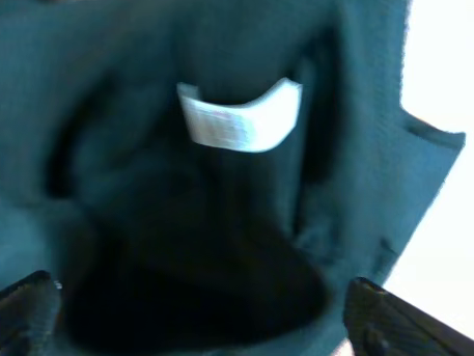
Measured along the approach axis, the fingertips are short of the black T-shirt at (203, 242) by 8 centimeters.
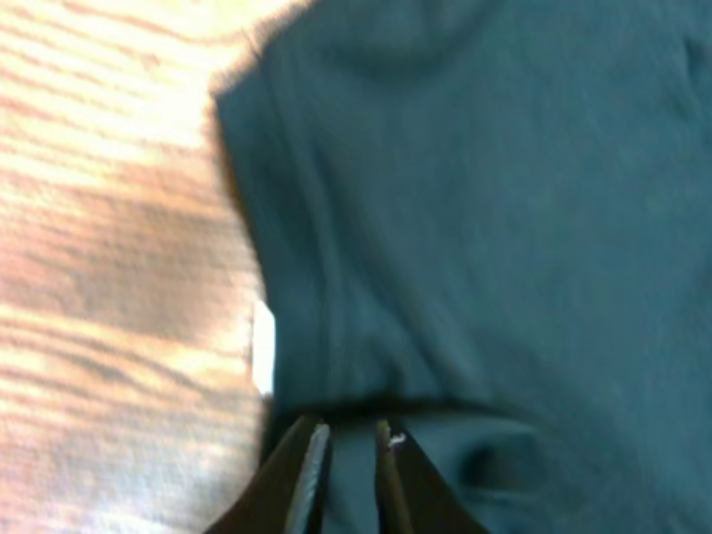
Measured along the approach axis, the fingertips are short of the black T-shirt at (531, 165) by 11 centimeters.
